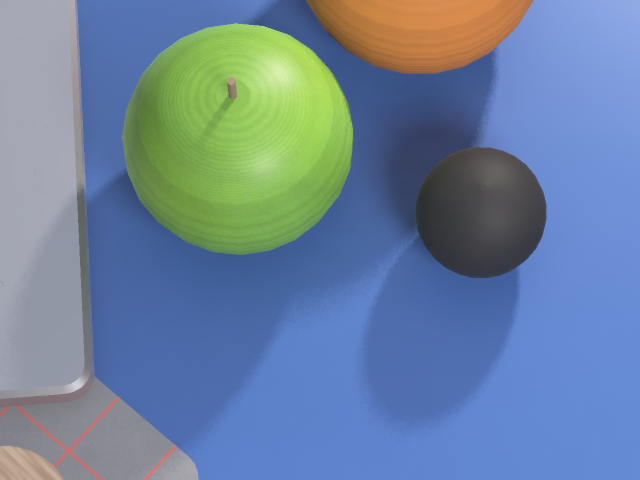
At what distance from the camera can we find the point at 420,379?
76.7cm

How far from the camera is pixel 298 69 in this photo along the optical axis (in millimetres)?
741

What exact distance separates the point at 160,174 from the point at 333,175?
5.1 centimetres

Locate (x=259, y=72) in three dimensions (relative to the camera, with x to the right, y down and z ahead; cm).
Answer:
(-1.8, -4.9, 73.6)

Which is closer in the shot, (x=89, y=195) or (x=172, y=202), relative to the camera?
(x=172, y=202)

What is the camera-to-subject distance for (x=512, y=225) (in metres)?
0.747

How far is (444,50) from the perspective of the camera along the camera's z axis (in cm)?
76.1

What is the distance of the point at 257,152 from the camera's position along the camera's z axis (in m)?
0.729

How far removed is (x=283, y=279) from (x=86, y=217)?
6.4cm

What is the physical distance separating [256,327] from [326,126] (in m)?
0.072

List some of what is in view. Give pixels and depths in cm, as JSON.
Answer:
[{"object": "ball", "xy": [481, 212], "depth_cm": 74.5}]

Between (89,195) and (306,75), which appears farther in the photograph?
(89,195)

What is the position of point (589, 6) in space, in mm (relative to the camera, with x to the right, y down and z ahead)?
(87, -75, 812)

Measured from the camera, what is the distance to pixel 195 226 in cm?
74.3

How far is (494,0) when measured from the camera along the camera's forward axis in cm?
75.4

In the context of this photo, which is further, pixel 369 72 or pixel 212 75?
pixel 369 72

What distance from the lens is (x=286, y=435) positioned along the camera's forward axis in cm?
76.1

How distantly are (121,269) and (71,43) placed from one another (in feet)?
0.246
